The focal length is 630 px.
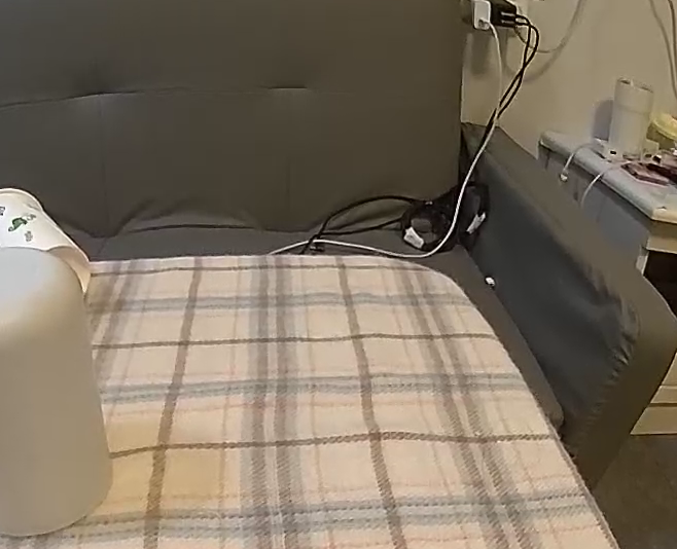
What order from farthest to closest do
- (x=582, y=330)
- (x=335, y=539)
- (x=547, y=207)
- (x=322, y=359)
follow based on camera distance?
(x=547, y=207)
(x=582, y=330)
(x=322, y=359)
(x=335, y=539)

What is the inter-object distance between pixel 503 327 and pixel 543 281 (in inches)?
3.33

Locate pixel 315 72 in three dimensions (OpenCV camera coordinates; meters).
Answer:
(-0.024, -0.321, 0.973)

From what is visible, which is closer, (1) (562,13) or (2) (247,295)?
(2) (247,295)

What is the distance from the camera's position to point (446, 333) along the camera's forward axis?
0.40m

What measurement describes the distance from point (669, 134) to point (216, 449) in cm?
122.4

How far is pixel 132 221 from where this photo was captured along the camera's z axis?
0.99 meters

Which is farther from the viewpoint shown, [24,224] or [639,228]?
[639,228]

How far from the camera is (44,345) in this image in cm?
19.5

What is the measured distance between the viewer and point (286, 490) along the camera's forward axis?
0.853 ft

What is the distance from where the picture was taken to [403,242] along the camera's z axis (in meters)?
1.00

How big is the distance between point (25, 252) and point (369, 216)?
0.84 m

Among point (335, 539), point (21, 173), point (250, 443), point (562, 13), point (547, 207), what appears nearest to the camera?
point (335, 539)

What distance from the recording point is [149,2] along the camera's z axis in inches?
35.35

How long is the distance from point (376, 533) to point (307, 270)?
0.23m

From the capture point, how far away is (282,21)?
0.94 meters

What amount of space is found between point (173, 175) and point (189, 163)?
0.105 ft

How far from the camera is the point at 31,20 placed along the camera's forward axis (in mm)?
870

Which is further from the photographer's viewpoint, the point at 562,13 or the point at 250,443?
the point at 562,13

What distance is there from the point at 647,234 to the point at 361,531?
844 millimetres

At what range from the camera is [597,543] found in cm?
25.1

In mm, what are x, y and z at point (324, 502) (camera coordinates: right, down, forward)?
(-4, 96, 257)

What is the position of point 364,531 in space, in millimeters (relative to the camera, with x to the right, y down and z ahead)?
(13, 103, 245)
